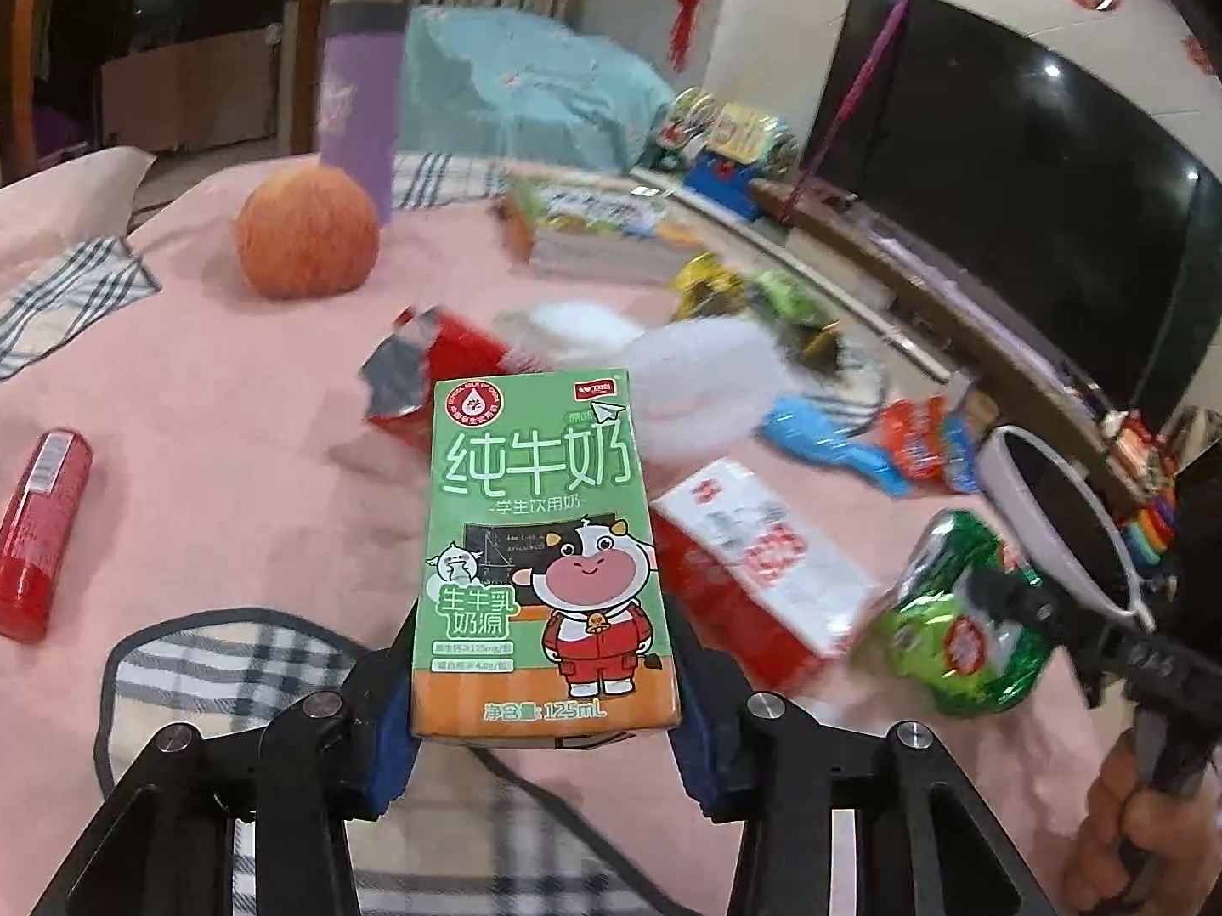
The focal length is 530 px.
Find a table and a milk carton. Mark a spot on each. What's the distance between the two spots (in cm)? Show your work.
Table: at (228, 443), depth ≈ 19.8 cm
Milk carton: at (541, 552), depth ≈ 10.4 cm
Gap in the image plane ≈ 13.9 cm
Depth gap = 19.8 − 10.4 = 9.4 cm
Total distance = √(gap in the image plane² + depth gap²) = √(13.9² + 9.4²) = 16.8 cm
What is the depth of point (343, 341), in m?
0.26
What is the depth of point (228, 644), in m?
0.14
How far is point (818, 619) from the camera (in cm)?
15.3
